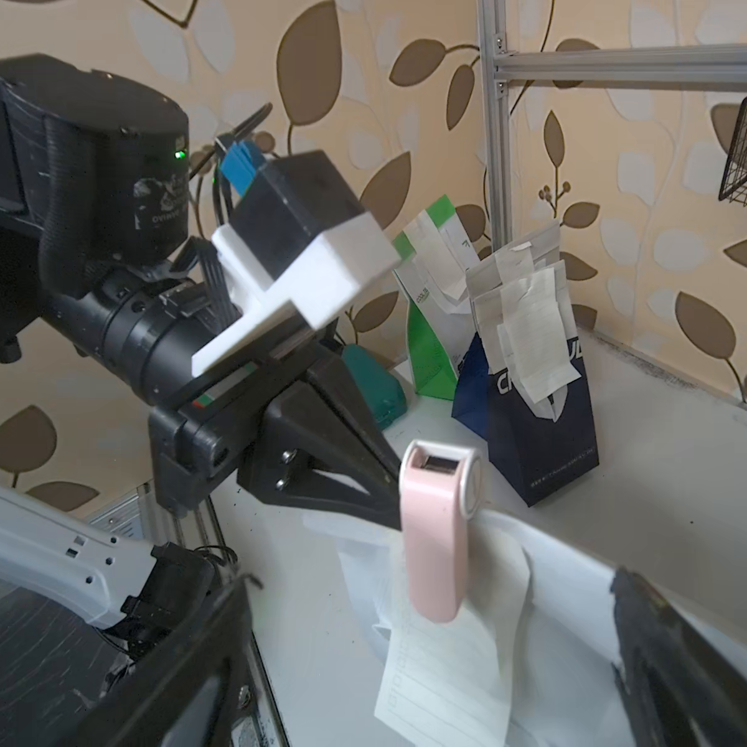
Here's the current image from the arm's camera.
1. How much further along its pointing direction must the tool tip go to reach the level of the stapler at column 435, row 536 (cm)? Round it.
6cm
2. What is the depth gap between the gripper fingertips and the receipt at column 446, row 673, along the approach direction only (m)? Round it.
0.06m
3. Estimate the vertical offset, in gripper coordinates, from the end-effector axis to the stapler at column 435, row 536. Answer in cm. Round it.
4cm down
